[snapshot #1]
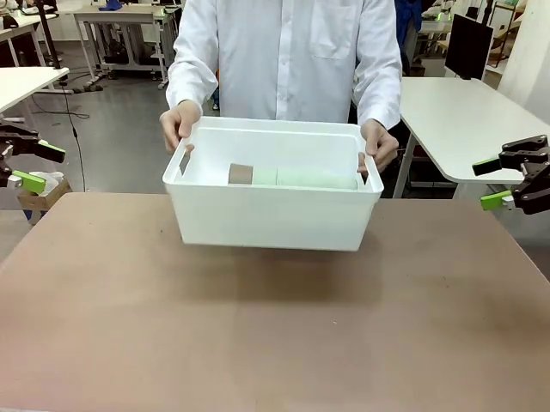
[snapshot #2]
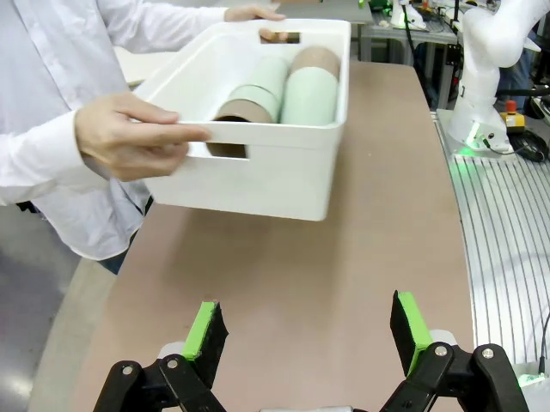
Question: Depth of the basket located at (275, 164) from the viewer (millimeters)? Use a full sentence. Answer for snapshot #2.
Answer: The z-distance from the camera to the basket located at (275, 164) is 309 millimetres.

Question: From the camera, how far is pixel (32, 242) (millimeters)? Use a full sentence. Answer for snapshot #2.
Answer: Relative to the camera, pixel (32, 242) sits at a depth of 1794 millimetres.

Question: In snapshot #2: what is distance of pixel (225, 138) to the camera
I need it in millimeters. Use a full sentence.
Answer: Seen from the camera, pixel (225, 138) lies at a depth of 292 millimetres.

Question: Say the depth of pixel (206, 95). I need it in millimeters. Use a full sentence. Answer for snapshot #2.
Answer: The z-distance from the camera to pixel (206, 95) is 481 millimetres.

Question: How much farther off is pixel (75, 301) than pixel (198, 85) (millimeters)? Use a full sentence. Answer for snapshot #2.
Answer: Behind pixel (198, 85), at a greater camera distance, sits pixel (75, 301), by 1009 millimetres.

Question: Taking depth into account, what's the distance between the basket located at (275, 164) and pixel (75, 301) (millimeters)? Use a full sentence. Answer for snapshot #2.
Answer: The vector from the basket located at (275, 164) to pixel (75, 301) has a length of 1716 millimetres.

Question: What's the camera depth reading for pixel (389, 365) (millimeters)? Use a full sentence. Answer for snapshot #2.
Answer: The photo places pixel (389, 365) at a depth of 367 millimetres.

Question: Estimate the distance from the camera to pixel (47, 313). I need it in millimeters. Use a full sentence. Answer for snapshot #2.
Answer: The camera is separated from pixel (47, 313) by 1424 millimetres.

